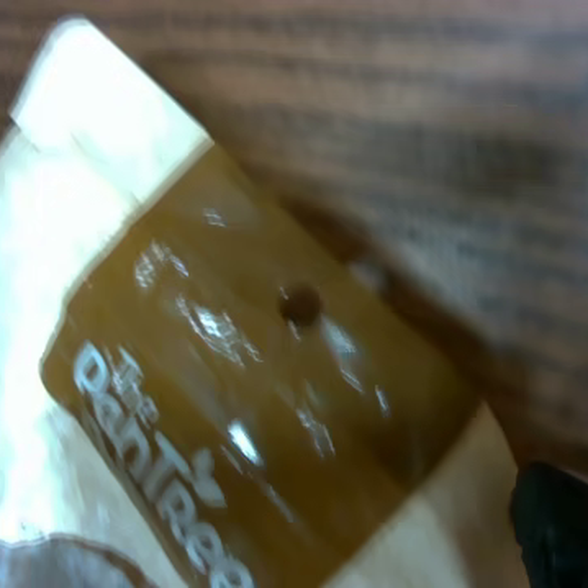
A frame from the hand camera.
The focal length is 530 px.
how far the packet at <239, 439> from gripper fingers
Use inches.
0.4

